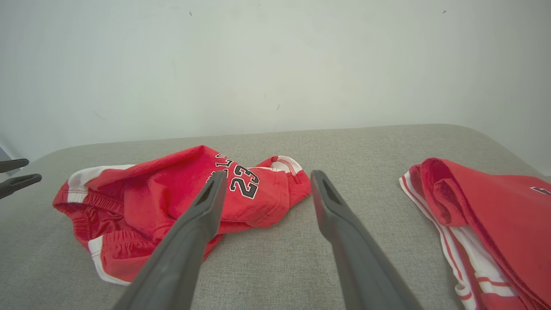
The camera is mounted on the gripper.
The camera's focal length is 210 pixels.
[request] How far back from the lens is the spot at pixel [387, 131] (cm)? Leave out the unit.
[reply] 41.5
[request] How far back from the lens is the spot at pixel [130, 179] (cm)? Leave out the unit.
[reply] 24.5
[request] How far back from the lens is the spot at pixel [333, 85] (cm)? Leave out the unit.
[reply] 52.9
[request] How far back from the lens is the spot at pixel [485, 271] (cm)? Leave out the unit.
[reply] 16.7
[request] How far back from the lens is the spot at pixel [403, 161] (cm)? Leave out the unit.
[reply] 31.9
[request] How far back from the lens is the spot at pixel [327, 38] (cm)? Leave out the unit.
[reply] 47.4
